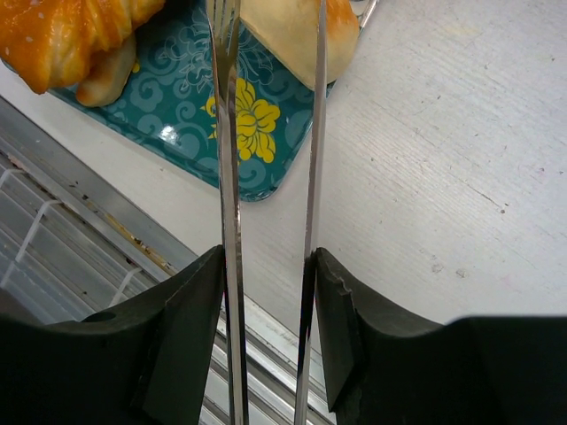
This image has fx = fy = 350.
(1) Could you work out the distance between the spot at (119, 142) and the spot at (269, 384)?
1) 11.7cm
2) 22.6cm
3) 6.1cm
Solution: 2) 22.6cm
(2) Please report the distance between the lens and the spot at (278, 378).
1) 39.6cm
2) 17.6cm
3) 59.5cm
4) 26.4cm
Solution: 4) 26.4cm
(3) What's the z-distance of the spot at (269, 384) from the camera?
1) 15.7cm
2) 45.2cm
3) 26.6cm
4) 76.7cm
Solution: 3) 26.6cm
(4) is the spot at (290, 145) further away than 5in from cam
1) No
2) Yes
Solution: 2) Yes
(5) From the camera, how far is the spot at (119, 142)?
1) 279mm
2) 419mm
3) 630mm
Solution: 1) 279mm
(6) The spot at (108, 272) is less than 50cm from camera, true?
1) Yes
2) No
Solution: 1) Yes
